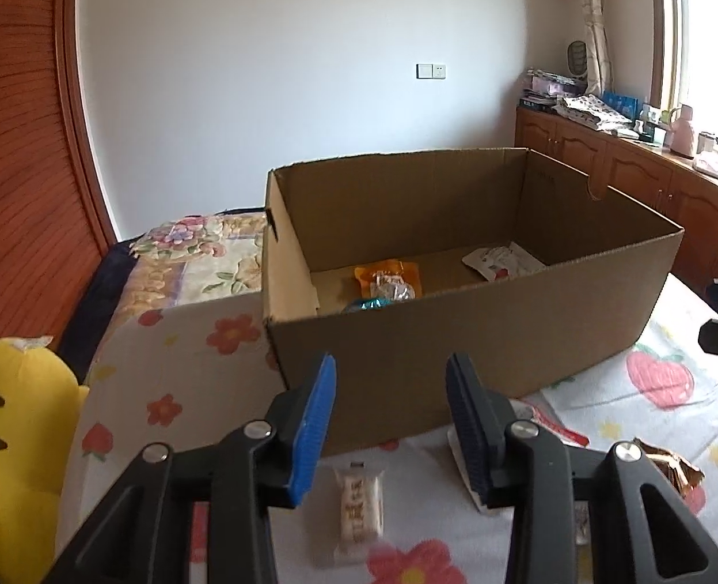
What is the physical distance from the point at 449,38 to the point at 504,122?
0.64 metres

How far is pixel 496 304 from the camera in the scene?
0.532 ft

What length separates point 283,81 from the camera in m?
1.55

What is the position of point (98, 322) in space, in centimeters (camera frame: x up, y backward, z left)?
(-7.7, -62.9, 58.3)

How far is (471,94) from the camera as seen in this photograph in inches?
68.73

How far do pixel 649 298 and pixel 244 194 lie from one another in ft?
6.39

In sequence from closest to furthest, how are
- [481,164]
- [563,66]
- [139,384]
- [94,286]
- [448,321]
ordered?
[448,321] → [139,384] → [481,164] → [94,286] → [563,66]

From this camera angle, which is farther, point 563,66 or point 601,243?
point 563,66

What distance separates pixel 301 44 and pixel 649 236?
1.79m

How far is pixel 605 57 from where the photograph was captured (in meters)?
1.26

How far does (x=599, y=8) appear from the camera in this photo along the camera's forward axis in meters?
1.10

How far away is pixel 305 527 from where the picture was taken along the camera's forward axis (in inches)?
6.89

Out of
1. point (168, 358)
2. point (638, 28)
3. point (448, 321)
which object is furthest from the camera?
point (638, 28)

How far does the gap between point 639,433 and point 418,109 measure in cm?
193.9

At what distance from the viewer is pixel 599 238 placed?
11.25 inches

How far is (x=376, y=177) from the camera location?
0.35 m

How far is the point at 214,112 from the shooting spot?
1.56 meters

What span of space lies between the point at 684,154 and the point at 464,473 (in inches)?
66.25

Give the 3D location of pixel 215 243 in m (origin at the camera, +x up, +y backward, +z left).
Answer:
(0.137, -0.984, 0.427)

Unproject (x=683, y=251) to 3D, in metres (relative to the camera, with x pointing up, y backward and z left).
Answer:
(0.138, -0.954, -1.279)

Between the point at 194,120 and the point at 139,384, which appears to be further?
the point at 194,120

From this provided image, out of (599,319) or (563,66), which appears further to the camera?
(563,66)

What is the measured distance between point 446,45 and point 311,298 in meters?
1.89
